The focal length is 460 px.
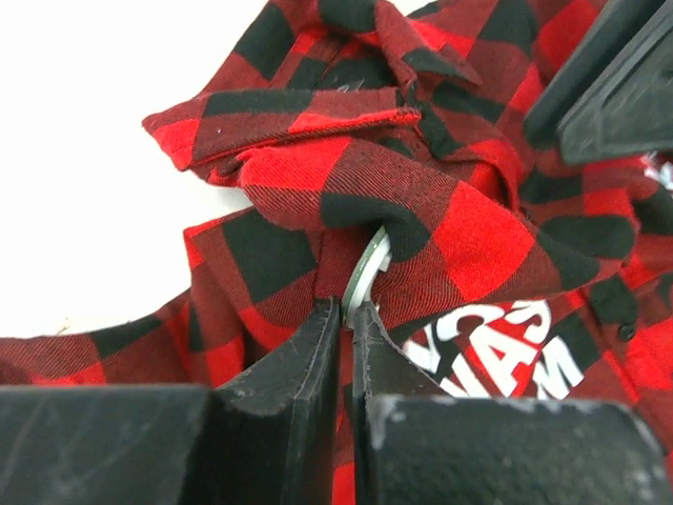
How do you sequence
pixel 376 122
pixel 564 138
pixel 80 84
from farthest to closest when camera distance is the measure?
pixel 80 84, pixel 376 122, pixel 564 138

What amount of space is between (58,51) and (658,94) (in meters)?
0.28

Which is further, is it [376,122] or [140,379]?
[140,379]

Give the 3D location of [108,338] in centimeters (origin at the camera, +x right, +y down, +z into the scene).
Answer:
(-10.4, 3.9, 21.4)

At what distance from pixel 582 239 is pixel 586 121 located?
10.2 centimetres

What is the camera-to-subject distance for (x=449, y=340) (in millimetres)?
248

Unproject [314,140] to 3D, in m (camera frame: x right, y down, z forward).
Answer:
(-0.007, -0.040, 0.163)

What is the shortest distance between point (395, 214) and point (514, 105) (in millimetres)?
146

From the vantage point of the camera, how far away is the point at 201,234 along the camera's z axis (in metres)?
0.21

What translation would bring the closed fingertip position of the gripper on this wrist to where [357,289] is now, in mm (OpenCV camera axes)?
(2, -7, -4)

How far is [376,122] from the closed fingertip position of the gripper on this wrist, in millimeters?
70

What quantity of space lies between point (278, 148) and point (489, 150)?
0.10m

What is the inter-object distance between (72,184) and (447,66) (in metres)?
0.20

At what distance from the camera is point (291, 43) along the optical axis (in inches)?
10.43

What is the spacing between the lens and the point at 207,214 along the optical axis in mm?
256

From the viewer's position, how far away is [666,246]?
0.25m

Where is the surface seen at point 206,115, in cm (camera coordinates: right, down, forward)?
(-4.9, -5.2, 17.5)

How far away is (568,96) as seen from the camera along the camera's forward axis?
168mm

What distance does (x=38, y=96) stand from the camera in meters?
0.25

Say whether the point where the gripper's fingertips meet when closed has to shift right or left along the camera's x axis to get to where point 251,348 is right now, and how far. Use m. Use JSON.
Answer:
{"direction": "left", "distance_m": 0.046}

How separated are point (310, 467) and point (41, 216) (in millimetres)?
232

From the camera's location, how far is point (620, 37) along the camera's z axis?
0.515 feet

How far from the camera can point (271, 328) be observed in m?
0.21

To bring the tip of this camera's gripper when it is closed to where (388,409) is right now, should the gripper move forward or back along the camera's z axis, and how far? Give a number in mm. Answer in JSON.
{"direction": "back", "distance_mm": 117}

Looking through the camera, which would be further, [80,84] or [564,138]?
[80,84]

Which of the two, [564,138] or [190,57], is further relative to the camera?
[190,57]

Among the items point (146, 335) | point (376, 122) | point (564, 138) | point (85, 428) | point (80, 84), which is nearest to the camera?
point (85, 428)
